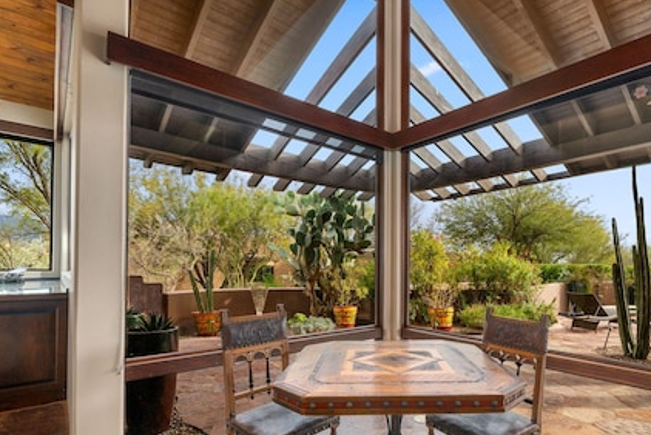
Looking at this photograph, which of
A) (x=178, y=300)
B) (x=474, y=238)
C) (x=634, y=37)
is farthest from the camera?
(x=474, y=238)

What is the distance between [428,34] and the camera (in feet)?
12.7

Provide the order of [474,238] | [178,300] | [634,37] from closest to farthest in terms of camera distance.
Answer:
1. [634,37]
2. [178,300]
3. [474,238]

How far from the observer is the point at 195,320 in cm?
303

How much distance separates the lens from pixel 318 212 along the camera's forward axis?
13.3 ft

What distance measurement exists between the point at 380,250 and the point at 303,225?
80cm

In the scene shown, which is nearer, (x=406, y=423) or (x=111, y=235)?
(x=111, y=235)

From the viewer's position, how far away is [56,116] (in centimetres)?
524

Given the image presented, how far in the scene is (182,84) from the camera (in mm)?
2834

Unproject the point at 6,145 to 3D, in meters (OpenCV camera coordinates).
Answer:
(-3.81, -0.81, 5.68)

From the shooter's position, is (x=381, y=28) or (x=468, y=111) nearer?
(x=468, y=111)

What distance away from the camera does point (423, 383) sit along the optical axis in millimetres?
1635

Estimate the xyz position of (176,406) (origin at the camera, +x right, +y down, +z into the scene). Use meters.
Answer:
(-1.22, 1.61, 3.40)

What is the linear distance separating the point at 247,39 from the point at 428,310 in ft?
9.16

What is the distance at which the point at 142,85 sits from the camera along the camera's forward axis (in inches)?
110

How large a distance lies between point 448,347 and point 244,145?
2184 mm

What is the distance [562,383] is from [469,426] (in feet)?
8.14

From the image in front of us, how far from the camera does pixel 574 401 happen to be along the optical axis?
127 inches

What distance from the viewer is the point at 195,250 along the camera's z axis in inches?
123

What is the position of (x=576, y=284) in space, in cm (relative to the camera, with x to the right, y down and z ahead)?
(200, 53, 282)

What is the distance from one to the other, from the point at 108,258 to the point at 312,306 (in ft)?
6.22

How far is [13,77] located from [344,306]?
4.67m
